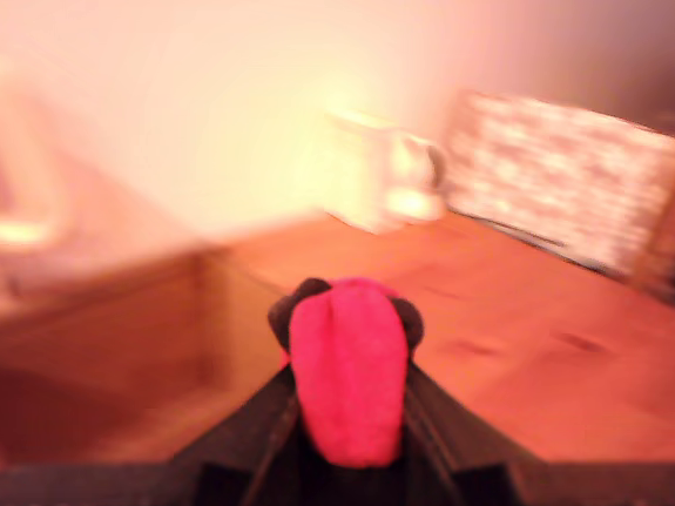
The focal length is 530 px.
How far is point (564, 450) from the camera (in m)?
0.41
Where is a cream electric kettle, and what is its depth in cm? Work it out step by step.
Position in the image: (1, 154)
Opposite edges: (9, 67), (11, 254)
Apparent span = sqrt((11 - 9)**2 + (254 - 67)**2) = 187 px
Real span ~ 14.4 cm
Distance = focal length * real span / apparent span = 530 * 14.4 / 187 = 40.8 cm
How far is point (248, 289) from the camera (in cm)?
29.6
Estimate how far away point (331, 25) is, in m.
0.66
